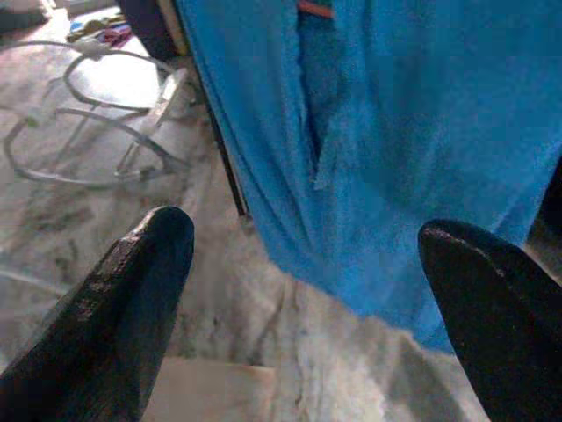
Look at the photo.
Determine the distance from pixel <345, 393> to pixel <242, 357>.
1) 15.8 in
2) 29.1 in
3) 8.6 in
3
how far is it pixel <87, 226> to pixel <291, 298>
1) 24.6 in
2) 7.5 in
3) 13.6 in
1
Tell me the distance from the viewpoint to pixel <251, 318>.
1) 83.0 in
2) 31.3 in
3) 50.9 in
2
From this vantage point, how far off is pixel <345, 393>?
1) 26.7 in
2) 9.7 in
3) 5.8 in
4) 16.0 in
1
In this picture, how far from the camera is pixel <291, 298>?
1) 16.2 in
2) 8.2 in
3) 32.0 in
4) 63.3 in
3
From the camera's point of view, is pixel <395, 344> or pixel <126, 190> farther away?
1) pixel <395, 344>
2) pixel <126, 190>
2
